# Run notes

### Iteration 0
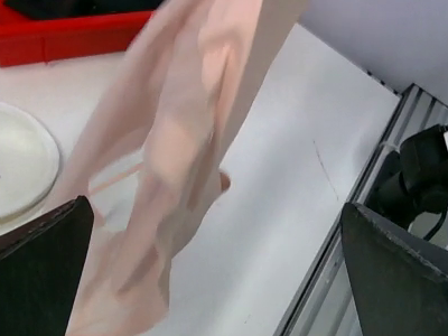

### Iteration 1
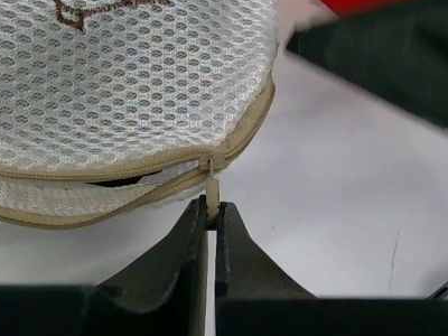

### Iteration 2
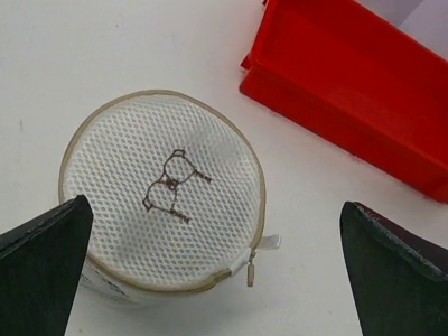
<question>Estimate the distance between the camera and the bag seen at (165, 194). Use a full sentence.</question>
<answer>Seen from the camera, the bag seen at (165, 194) lies at a depth of 33.5 cm.</answer>
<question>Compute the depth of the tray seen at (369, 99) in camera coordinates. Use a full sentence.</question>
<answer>The distance between the lens and the tray seen at (369, 99) is 76.6 cm.</answer>
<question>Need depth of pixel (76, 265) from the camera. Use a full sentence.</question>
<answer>The distance from the camera to pixel (76, 265) comes out to 13.8 cm.</answer>
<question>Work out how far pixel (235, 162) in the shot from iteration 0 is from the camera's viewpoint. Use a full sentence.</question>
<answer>The z-distance from the camera to pixel (235, 162) in the shot from iteration 0 is 58.8 cm.</answer>
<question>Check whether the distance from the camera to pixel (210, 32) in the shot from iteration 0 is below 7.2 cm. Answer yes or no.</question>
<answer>no</answer>
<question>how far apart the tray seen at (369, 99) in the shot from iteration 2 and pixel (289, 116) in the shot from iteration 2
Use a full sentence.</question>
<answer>The actual distance between the tray seen at (369, 99) in the shot from iteration 2 and pixel (289, 116) in the shot from iteration 2 is close to 20.5 cm.</answer>
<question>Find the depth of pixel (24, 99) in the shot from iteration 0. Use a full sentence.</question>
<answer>As far as I can tell, pixel (24, 99) in the shot from iteration 0 is 53.5 cm from the camera.</answer>
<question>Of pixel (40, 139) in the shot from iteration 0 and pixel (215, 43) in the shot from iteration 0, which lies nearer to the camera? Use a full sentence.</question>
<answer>Comparing how far pixel (40, 139) in the shot from iteration 0 and pixel (215, 43) in the shot from iteration 0 are from the camera, the nearer is pixel (215, 43) in the shot from iteration 0.</answer>
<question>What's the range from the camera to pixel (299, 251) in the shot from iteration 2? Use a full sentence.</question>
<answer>The depth of pixel (299, 251) in the shot from iteration 2 is 54.5 cm.</answer>
